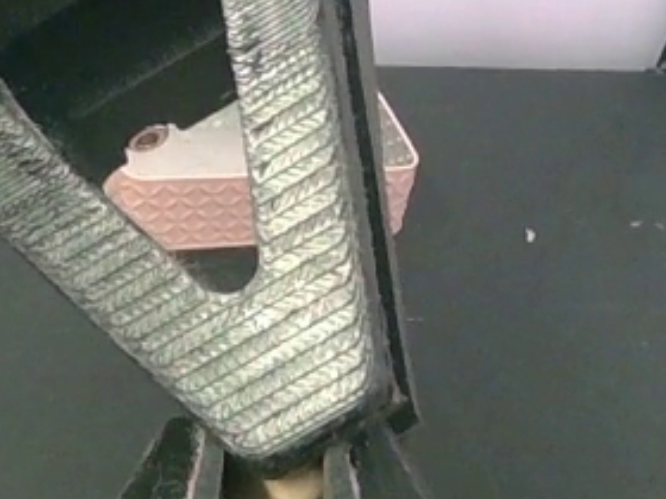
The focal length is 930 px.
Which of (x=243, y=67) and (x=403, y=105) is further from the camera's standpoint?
(x=403, y=105)

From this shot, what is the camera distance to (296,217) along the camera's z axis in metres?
0.088

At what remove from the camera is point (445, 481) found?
0.432m

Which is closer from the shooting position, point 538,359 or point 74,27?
point 74,27

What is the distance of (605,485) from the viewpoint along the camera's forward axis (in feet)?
1.465

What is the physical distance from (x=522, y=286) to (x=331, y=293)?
0.470 m

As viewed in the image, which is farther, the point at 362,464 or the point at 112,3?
the point at 112,3

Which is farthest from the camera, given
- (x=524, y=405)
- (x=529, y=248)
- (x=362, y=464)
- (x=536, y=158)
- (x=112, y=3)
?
(x=536, y=158)

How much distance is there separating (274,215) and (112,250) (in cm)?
1.6

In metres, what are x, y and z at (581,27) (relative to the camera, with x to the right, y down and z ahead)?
(0.220, -0.198, 0.833)

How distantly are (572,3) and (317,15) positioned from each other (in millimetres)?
775

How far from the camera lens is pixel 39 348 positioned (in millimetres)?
441

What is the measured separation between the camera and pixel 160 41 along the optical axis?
120 millimetres

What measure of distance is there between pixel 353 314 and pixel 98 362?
0.376 m

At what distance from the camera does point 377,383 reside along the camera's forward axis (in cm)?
8.6

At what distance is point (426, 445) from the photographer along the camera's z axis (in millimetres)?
445

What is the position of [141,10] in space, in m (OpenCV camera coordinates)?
(-0.025, -0.031, 0.117)

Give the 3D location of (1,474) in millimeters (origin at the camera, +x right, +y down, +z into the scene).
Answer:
(-138, 93, 387)

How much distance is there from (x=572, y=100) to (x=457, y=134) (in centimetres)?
12.3

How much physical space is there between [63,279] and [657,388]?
459mm

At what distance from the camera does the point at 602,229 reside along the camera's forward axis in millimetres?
602

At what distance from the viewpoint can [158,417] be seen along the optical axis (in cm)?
42.6

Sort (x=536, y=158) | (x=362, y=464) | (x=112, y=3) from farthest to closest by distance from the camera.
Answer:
(x=536, y=158)
(x=112, y=3)
(x=362, y=464)
